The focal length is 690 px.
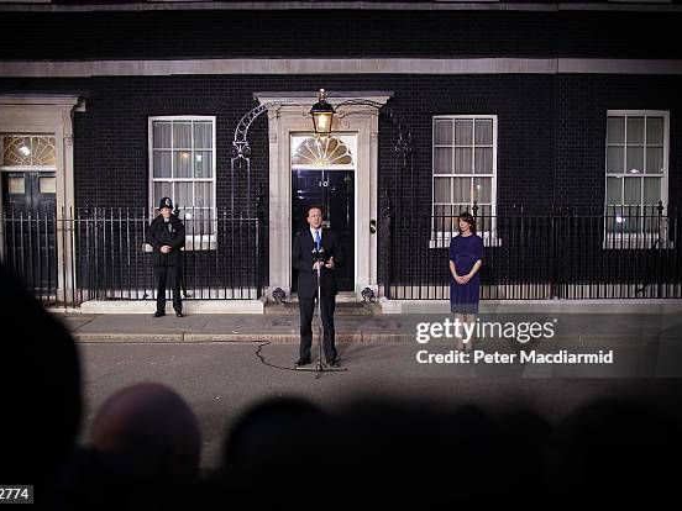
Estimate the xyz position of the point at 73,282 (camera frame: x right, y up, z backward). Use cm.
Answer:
(-516, -51, -1319)

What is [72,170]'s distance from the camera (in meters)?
13.4

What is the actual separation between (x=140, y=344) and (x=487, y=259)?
267 inches

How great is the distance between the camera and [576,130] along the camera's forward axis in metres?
13.4

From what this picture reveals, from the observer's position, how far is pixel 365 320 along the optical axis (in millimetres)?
12076

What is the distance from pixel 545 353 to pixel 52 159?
11.1 meters

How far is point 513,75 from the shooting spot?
1339cm

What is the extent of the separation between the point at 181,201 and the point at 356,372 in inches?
262

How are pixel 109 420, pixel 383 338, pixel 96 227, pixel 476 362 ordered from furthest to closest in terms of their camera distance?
1. pixel 96 227
2. pixel 383 338
3. pixel 476 362
4. pixel 109 420

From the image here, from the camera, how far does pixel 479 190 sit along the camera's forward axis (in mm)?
13679

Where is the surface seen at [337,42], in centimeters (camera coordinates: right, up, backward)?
(-6, 412, -1329)

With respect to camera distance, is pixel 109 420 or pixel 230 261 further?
pixel 230 261

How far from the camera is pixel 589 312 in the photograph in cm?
1271

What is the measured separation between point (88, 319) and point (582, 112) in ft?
32.9

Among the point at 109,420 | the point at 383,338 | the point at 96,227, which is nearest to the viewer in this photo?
the point at 109,420

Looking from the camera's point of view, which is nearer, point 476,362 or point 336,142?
point 476,362

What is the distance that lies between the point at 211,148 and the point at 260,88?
152cm

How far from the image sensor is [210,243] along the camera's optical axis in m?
13.4

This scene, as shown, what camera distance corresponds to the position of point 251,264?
13411 millimetres

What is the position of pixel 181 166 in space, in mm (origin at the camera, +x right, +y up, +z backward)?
(-3191, 1786, -13662)

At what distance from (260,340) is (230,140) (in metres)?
4.53

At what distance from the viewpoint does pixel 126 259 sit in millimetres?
13494

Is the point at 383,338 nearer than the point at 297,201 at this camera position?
Yes
